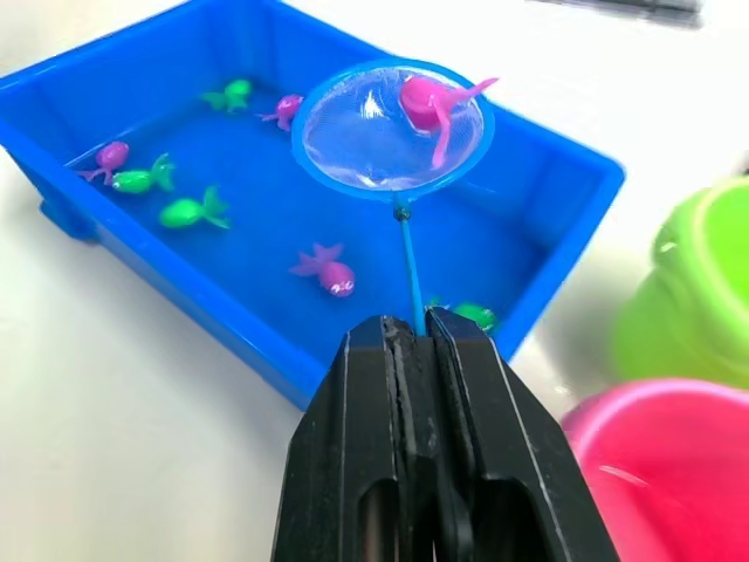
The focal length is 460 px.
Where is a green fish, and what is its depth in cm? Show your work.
Pixel: (183, 213)
Endpoints: (167, 207), (226, 207)
Apparent size = 226 - 167 = 59 px
True size ≈ 3.2 cm
Distance from the camera = focal length · true size / apparent size = 460 · 3.2 / 59 = 24.9 cm
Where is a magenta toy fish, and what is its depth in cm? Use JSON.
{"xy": [334, 274], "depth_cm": 23.9}
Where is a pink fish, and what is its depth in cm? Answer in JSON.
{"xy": [287, 102], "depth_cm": 31.0}
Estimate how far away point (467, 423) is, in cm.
6.1
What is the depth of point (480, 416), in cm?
6.1
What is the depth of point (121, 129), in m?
0.291
